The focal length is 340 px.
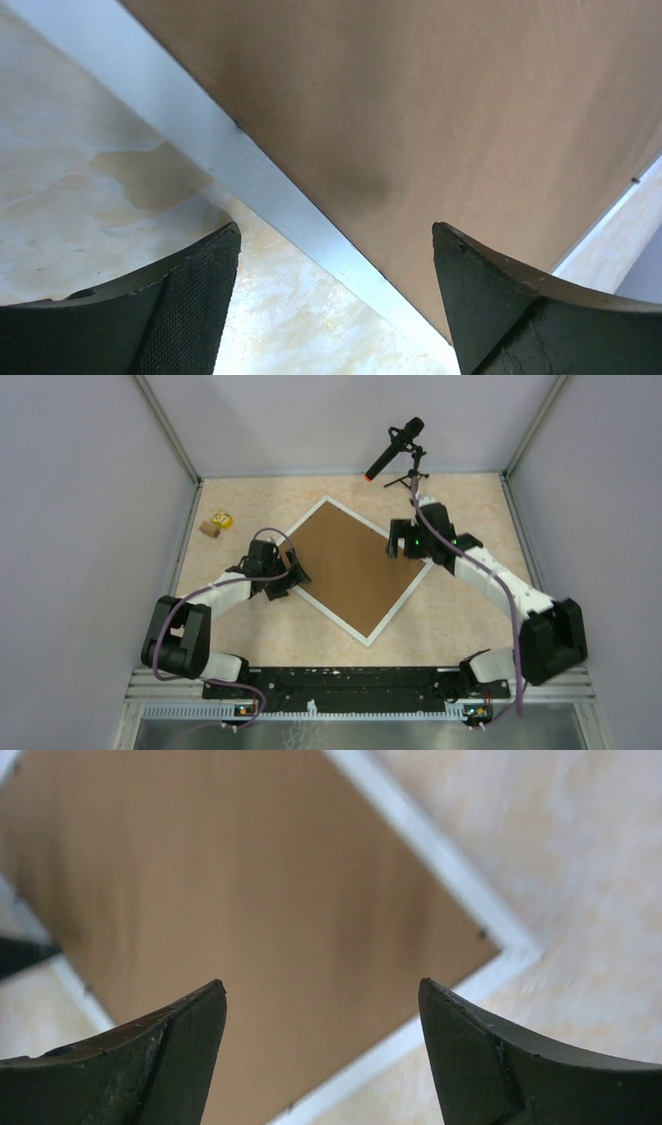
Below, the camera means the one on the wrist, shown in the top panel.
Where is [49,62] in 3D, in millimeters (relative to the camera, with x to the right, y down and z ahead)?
(-83, -36, 96)

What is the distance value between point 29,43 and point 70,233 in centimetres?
6.2

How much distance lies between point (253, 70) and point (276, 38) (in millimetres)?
14

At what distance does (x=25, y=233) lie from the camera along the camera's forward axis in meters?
0.111

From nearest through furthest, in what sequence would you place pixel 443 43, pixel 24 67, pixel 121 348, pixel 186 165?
pixel 121 348
pixel 24 67
pixel 186 165
pixel 443 43

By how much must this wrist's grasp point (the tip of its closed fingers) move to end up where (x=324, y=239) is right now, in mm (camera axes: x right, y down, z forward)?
(-6, 8, 29)

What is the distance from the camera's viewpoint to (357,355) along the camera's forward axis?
253 mm

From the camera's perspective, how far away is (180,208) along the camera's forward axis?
13.4 cm

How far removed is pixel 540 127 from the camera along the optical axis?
23.0 cm

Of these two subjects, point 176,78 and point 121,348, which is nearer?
point 121,348

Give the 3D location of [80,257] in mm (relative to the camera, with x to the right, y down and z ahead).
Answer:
(-94, 26, 123)

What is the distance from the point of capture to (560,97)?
0.224 metres

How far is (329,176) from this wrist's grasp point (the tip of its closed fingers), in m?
0.027

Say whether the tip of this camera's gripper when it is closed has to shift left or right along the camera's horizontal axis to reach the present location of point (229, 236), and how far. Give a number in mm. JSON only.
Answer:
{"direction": "left", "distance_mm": 42}

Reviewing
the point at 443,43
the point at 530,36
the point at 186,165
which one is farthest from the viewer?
the point at 530,36

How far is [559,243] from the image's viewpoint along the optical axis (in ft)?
1.170

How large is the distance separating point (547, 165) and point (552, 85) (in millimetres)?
72

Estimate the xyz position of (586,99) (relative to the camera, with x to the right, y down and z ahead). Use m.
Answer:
(0.182, -0.064, 0.243)

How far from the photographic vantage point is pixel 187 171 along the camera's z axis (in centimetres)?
13.0

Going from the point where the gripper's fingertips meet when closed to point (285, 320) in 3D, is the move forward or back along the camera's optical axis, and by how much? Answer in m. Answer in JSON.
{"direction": "forward", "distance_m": 0.046}

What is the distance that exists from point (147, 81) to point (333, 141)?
0.245 feet

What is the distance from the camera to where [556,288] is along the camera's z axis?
3.07 inches

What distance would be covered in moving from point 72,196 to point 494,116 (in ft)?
0.675

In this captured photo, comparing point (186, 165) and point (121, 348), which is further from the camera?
point (186, 165)

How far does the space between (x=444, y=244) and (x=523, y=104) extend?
0.127 m

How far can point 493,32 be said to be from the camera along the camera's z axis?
165mm

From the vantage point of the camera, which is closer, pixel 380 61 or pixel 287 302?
pixel 380 61
